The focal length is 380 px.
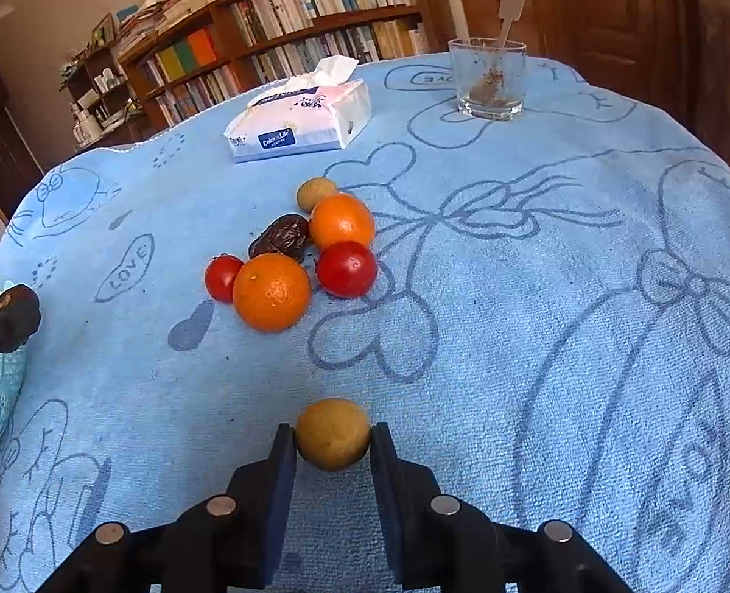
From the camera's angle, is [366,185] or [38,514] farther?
[366,185]

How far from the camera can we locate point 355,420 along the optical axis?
11.2 cm

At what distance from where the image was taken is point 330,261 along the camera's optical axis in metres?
0.18

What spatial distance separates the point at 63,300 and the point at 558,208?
16.41 inches

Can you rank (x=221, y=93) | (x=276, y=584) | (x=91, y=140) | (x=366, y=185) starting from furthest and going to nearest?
(x=91, y=140) > (x=221, y=93) > (x=366, y=185) > (x=276, y=584)

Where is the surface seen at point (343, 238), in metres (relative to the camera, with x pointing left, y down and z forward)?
(0.011, -0.030, 0.194)

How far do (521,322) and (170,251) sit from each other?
0.26m

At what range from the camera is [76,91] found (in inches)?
74.98

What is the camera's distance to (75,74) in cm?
174.1

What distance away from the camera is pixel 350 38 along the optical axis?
42.93 inches

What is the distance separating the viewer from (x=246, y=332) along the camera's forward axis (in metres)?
0.19

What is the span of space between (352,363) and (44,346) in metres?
0.28

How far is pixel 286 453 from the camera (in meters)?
0.10

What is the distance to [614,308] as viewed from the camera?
14.8cm

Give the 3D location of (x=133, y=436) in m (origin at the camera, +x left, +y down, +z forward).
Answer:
(0.120, 0.071, 0.158)

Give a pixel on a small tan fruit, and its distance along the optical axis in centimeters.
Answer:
(333,434), 10.8 centimeters

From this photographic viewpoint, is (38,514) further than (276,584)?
Yes

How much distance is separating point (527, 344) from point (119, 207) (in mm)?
463
